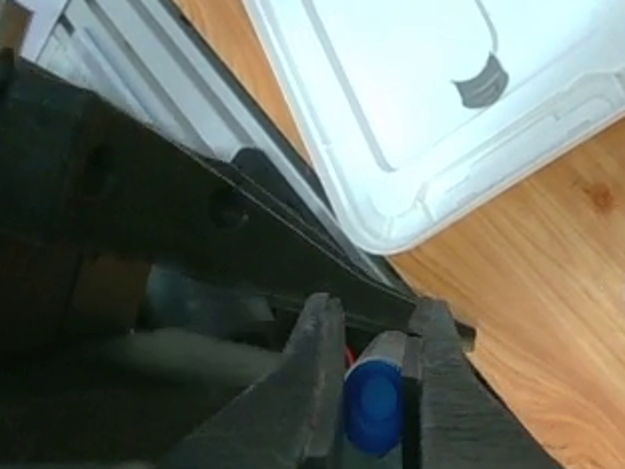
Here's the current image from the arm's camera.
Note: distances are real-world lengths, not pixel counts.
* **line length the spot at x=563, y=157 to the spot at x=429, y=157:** 7.7 cm
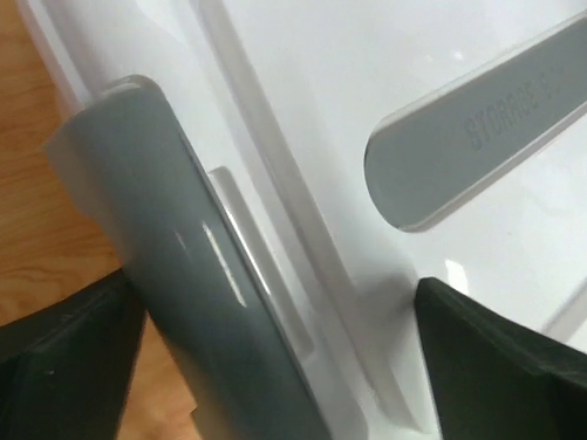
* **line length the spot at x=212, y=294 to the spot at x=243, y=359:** 1.7 cm
